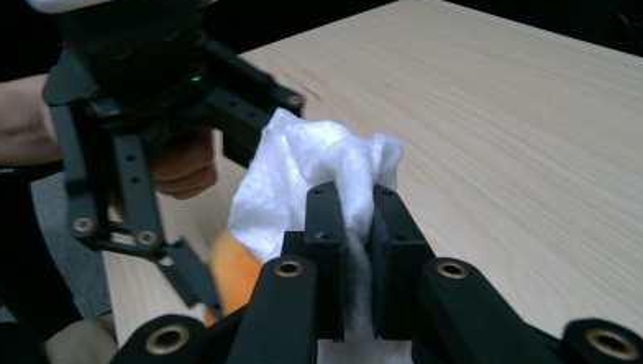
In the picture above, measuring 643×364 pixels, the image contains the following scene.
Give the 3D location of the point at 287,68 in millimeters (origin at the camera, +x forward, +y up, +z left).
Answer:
(488, 156, 46)

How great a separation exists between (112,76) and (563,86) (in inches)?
17.06

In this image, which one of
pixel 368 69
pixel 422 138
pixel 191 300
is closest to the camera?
pixel 191 300

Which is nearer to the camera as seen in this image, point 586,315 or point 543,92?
point 586,315

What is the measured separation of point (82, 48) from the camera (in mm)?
130

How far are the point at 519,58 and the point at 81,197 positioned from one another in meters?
0.486

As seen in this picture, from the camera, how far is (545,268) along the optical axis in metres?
0.239

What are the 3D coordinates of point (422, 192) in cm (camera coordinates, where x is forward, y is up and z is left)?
(29.8, -0.9, -8.4)

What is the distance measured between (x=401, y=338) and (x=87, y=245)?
11.7 centimetres

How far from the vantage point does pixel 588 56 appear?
1.417 ft

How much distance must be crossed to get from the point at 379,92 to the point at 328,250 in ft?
1.225

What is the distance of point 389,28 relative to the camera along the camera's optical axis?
0.551 metres

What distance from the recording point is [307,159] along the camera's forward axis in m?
0.118

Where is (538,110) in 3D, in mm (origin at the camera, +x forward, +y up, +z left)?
(365, 72, -220)

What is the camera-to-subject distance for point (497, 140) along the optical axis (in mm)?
338

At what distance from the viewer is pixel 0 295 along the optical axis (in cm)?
39.6

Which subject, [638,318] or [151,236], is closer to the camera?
[151,236]

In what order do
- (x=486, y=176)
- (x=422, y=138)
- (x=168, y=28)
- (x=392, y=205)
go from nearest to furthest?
(x=392, y=205)
(x=168, y=28)
(x=486, y=176)
(x=422, y=138)

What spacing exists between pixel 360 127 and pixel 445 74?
0.144 meters

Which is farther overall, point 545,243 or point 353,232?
point 545,243

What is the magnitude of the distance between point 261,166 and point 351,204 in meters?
0.049

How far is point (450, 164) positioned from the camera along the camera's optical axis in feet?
1.049

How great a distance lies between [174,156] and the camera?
0.612 ft
